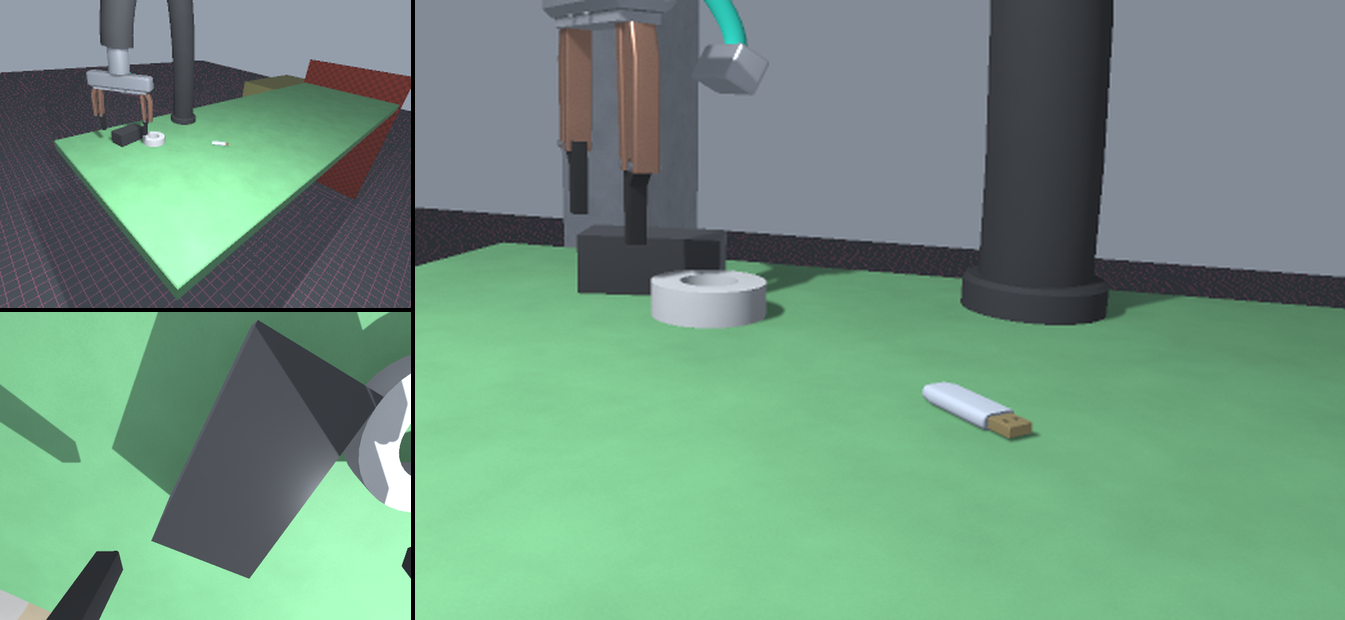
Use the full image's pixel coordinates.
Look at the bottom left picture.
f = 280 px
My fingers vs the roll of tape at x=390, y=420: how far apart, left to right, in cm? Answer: Right 4.6 cm
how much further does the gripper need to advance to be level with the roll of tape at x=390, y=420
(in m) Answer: 0.020 m
